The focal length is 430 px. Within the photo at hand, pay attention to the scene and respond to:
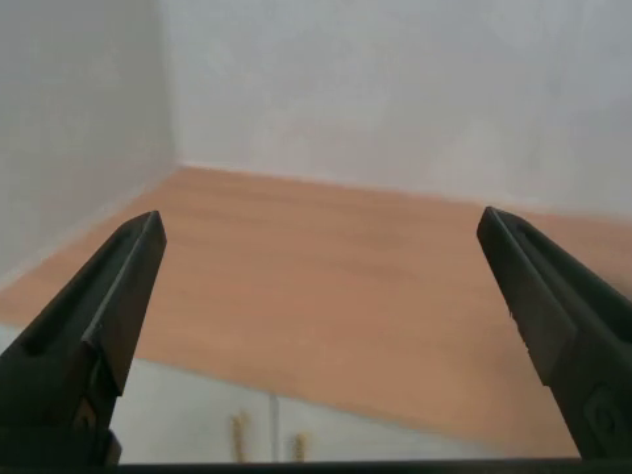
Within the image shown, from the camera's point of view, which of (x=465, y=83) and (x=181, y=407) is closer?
(x=181, y=407)

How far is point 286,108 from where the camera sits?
3.005 feet

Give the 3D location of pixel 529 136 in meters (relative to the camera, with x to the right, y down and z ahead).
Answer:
(0.417, -0.197, 0.863)

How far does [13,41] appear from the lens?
60.9cm

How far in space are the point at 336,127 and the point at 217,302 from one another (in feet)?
1.647

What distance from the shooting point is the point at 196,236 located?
2.357ft

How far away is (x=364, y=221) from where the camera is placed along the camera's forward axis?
790 millimetres

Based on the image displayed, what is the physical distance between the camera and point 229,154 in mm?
1002

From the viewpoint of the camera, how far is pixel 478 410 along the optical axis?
44.7 centimetres

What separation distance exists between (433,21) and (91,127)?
0.662 metres

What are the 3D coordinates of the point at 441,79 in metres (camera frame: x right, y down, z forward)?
(0.238, -0.300, 0.834)

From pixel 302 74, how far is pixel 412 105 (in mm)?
230

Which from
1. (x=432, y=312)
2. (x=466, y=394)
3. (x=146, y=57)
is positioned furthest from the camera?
(x=146, y=57)

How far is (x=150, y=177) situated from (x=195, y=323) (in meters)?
0.507

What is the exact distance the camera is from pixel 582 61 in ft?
2.564

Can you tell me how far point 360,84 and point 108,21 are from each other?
1.640 ft

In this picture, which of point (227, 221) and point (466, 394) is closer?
point (466, 394)

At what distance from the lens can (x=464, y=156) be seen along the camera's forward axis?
0.906m

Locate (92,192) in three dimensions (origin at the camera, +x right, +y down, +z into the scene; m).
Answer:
(-0.439, -0.087, 0.820)

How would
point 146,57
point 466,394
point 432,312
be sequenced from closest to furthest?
point 466,394, point 432,312, point 146,57

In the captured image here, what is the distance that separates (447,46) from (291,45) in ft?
0.961

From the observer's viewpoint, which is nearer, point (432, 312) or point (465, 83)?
point (432, 312)

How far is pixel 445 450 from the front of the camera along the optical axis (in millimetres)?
457
